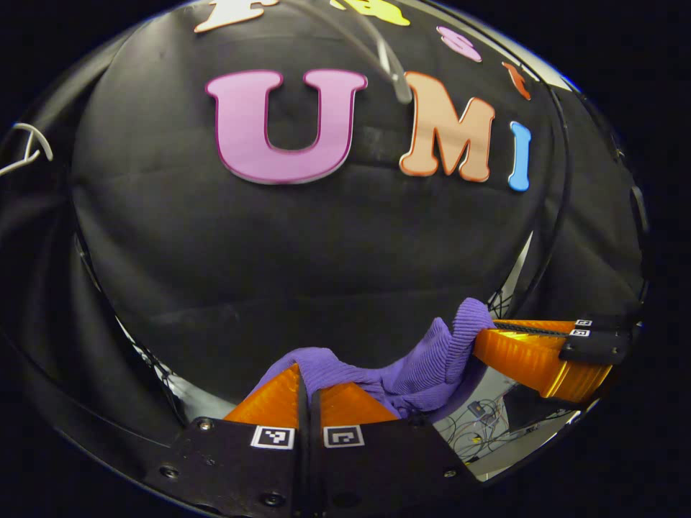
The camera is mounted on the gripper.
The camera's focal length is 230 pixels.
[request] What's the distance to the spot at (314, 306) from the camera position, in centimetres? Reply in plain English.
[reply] The spot at (314, 306) sits 53.5 centimetres from the camera.
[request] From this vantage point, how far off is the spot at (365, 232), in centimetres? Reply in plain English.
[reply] The range from the camera to the spot at (365, 232) is 48.4 centimetres.
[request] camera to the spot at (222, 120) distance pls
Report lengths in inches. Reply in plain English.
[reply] Along the camera's viewing axis, the spot at (222, 120) is 11.3 inches out.
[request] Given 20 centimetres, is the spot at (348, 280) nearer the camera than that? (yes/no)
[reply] No.
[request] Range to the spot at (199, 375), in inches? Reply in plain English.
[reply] From the viewpoint of this photo, the spot at (199, 375) is 19.5 inches away.
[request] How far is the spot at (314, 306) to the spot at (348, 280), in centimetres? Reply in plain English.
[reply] The real-world distance between the spot at (314, 306) and the spot at (348, 280) is approximately 11.0 centimetres.
